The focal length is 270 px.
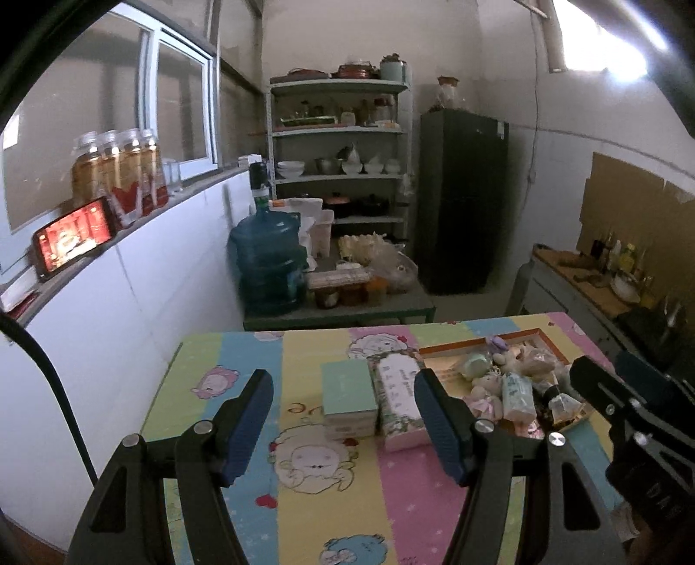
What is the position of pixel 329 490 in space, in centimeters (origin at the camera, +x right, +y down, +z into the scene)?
(-1.8, 22.5, 26.7)

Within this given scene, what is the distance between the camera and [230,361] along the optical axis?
45.4 cm

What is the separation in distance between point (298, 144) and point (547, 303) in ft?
6.51

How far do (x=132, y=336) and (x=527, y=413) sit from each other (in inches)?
24.78

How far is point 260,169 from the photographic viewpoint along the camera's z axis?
2.690 feet

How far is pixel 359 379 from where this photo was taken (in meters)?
0.34

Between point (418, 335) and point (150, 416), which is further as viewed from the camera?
point (418, 335)

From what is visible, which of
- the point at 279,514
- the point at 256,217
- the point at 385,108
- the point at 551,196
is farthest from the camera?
the point at 385,108

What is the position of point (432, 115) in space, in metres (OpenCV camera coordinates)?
(0.635, -1.359, 1.501)

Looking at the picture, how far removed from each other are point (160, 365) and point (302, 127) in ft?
5.53

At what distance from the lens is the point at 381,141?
1828 mm

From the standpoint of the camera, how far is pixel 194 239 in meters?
0.62

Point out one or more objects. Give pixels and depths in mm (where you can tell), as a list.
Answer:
- lit phone (74,237)
- table (261,487): 266 mm
- blue water jug (267,261)

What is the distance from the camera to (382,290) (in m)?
1.07

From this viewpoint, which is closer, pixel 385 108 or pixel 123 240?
pixel 123 240

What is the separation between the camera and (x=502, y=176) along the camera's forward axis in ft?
5.13

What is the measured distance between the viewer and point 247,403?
90mm

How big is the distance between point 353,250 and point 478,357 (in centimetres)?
103.1
